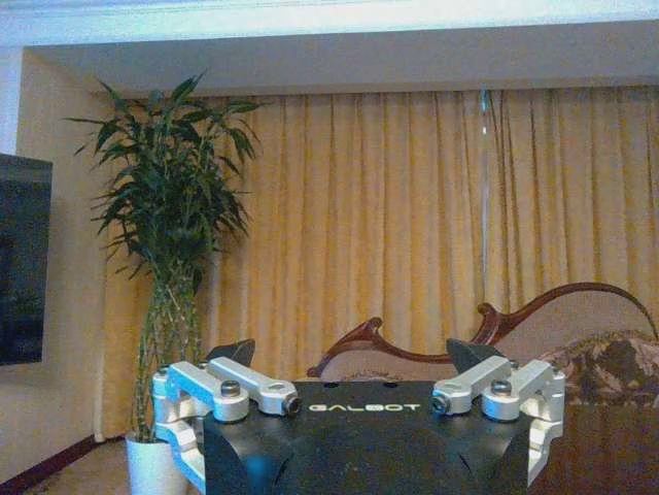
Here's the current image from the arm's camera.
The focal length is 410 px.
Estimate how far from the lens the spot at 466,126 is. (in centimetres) Looking through the camera, the spot at 466,126 is about 263.9 centimetres away.
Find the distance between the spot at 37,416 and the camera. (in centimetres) The distance between the lens and the spot at 37,416 is 217.7 centimetres.
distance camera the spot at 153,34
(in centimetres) The camera is separated from the spot at 153,34 by 201.2 centimetres.
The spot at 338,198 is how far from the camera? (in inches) The spot at 338,198 lies at roughly 105.0 inches from the camera.
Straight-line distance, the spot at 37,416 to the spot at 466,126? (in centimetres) The distance of the spot at 37,416 from the spot at 466,126 is about 304.8 centimetres.
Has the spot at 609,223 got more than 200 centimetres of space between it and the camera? Yes
